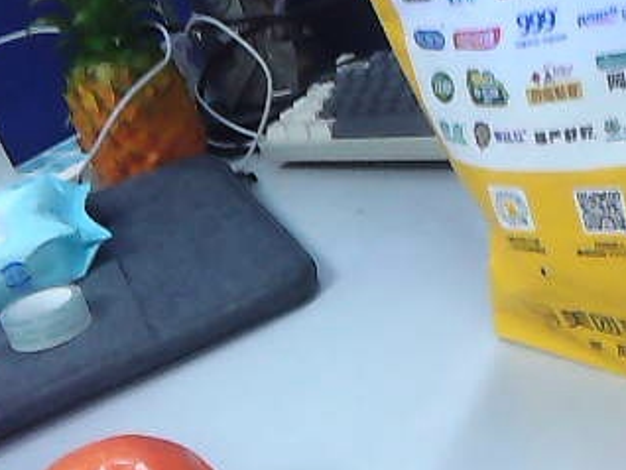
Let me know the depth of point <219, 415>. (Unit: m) 0.458 metres
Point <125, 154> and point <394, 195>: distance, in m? 0.249 metres
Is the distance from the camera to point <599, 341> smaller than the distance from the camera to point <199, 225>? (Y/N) Y
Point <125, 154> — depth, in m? 0.765 metres
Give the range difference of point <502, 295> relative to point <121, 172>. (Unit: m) -0.365 metres
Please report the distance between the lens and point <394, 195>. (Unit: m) 0.638 metres
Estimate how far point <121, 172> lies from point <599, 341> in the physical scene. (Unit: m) 0.499 metres
